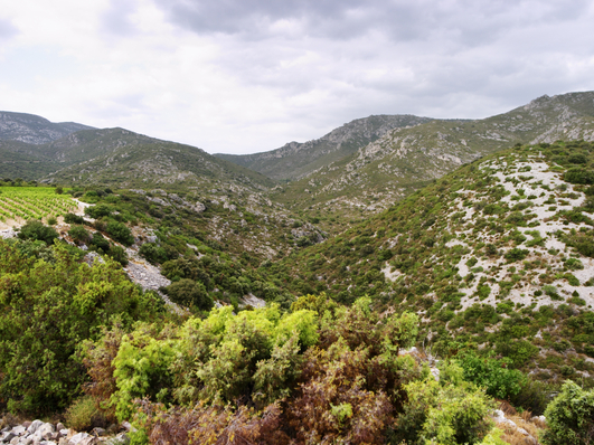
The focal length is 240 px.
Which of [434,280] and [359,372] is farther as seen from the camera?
[434,280]

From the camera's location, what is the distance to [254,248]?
65.1 m

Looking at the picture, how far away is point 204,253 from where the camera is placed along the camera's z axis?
144ft

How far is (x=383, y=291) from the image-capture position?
1421 inches

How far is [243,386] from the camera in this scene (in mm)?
6702

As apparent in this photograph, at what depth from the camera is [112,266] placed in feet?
42.2

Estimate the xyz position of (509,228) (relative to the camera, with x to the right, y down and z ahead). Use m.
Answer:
(27.83, 0.84, 30.81)

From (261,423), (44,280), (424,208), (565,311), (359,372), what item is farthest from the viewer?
(424,208)

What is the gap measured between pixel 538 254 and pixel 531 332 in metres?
10.2

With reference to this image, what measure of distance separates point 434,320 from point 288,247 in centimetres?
4716

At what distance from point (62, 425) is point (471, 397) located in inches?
455

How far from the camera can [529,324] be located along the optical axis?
68.5ft

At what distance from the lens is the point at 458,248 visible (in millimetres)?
33375

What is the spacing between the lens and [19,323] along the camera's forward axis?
924 cm

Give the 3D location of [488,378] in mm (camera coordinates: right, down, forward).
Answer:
(10173, 8283, 12546)

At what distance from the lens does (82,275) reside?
11537mm

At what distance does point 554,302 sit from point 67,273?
35.8 meters

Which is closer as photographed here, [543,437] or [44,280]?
[543,437]

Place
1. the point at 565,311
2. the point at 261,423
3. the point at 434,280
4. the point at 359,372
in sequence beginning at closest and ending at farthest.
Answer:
the point at 261,423, the point at 359,372, the point at 565,311, the point at 434,280

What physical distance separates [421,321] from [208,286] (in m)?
25.2

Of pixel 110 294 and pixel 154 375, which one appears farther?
pixel 110 294

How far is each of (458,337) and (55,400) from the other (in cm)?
2808

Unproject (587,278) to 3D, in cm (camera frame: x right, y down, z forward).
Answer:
(2718, 530, 2170)
